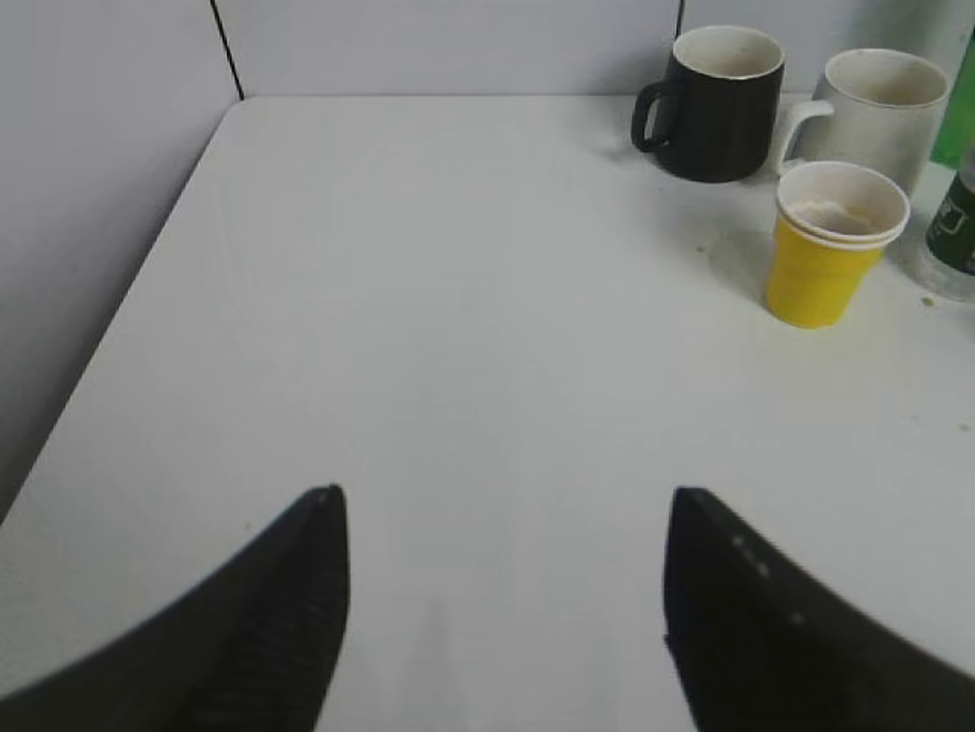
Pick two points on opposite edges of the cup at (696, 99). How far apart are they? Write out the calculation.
Physical size ≈ 9.9 cm
Edge pixels: (642, 90), (774, 113)
Size in the image = √((774 - 642)² + (113 - 90)²) = 134 px
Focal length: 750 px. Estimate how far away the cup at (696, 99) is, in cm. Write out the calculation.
Depth = focal length · physical size / size in the image = 750 · 9.9 / 134 = 55.4 cm
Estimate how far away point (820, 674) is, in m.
0.075
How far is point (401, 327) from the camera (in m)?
0.485
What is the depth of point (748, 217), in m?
0.557
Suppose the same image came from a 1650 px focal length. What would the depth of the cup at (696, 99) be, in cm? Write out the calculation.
Depth = focal length · physical size / size in the image = 1650 · 9.9 / 134 = 121.9 cm
